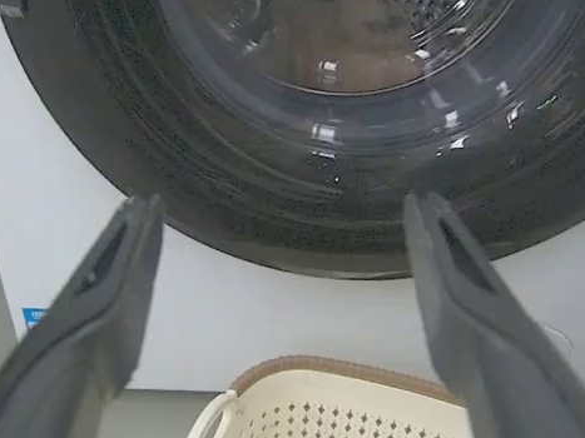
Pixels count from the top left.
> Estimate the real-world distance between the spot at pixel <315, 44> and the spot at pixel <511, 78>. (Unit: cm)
Going straight from the spot at pixel <315, 44> to the spot at pixel <511, 78> covers 15.4 centimetres.
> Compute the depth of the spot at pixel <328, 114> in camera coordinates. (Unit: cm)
The distance from the camera to the spot at pixel <328, 114> comes out to 49.8 centimetres.
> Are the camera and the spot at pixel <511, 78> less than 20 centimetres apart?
nope
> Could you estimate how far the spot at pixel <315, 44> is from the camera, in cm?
Relative to the camera, the spot at pixel <315, 44> sits at a depth of 47.5 centimetres.
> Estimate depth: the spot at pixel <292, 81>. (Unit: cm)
From the lens, the spot at pixel <292, 81> is about 48.7 centimetres away.
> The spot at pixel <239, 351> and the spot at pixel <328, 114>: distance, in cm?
The distance of the spot at pixel <239, 351> from the spot at pixel <328, 114> is about 26.3 centimetres.
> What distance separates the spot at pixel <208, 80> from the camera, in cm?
The camera sees the spot at pixel <208, 80> at a depth of 46.4 centimetres.
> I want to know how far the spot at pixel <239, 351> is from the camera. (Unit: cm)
The photo places the spot at pixel <239, 351> at a depth of 62.2 centimetres.
